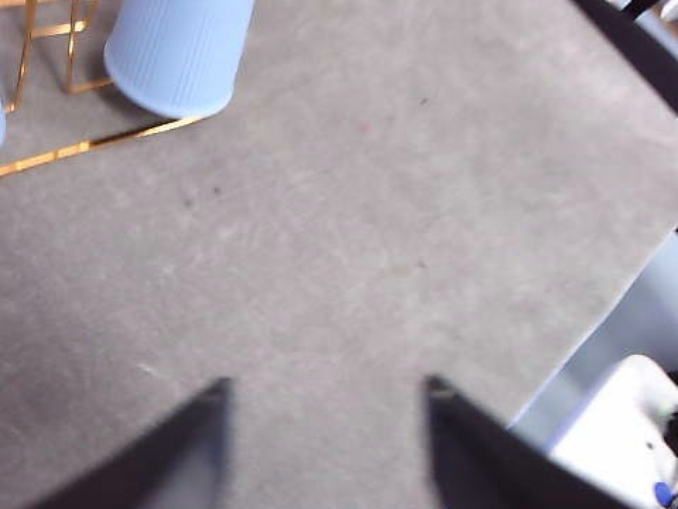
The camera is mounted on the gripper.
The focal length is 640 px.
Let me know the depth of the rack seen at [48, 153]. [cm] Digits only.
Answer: 40.2
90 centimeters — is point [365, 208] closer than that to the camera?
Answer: Yes.
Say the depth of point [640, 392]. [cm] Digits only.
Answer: 52.2
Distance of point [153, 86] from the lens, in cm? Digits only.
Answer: 41.1
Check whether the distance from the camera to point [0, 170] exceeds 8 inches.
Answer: Yes.
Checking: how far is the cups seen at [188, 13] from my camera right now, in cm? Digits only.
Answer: 37.2
